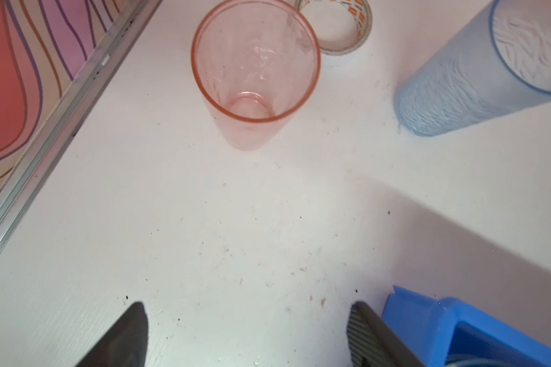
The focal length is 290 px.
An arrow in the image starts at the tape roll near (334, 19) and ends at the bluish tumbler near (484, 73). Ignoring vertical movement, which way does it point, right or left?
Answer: right
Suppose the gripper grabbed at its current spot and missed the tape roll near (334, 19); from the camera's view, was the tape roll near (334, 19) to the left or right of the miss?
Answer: right
